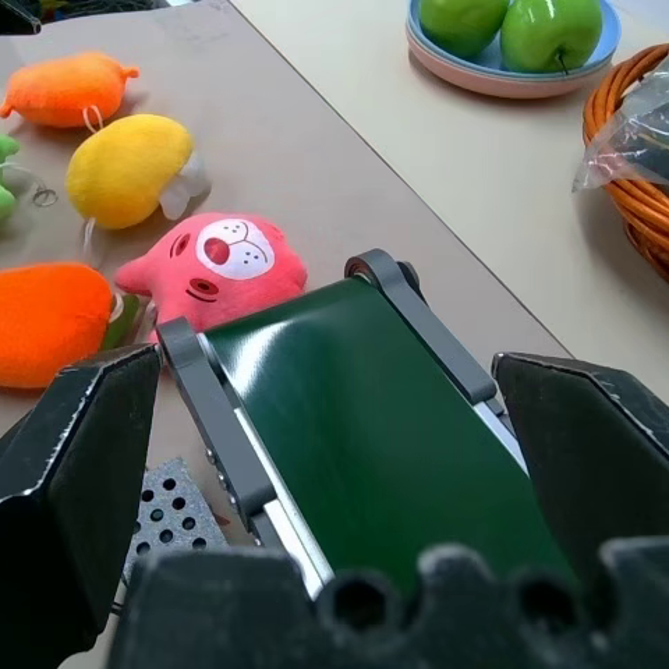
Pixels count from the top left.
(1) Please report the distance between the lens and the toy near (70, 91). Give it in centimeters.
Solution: Its depth is about 40.3 cm.
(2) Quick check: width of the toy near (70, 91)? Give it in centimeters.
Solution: It measures about 8.4 cm.
